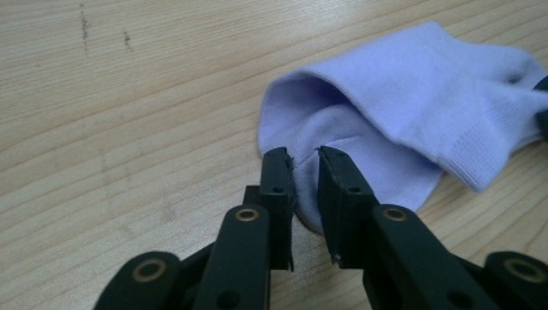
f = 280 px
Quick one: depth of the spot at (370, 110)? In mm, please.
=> Roughly 101 mm from the viewpoint.
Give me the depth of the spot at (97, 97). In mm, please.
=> I'd estimate 133 mm.
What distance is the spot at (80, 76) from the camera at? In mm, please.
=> Roughly 138 mm from the viewpoint.
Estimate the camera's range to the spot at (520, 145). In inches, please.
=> It's roughly 4.6 in from the lens.
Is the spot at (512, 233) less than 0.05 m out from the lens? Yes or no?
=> no
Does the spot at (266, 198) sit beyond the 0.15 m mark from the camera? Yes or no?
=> no
